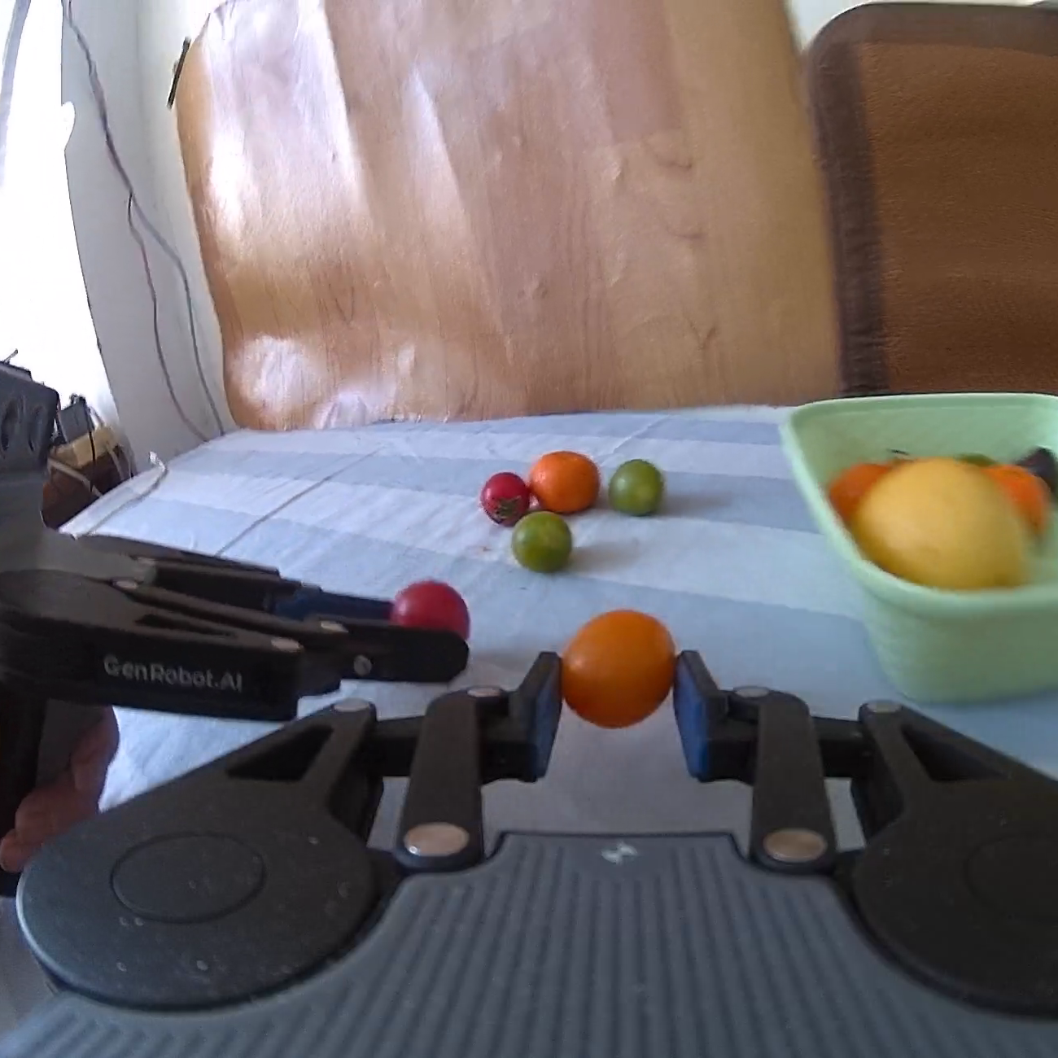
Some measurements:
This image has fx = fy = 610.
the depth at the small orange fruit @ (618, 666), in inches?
5.0 inches.
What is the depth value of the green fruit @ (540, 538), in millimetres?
266 millimetres.
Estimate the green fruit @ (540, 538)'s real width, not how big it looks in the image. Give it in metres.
0.028 metres.
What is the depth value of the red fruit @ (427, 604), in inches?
7.6 inches.
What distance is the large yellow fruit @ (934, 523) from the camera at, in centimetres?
16.2 centimetres.
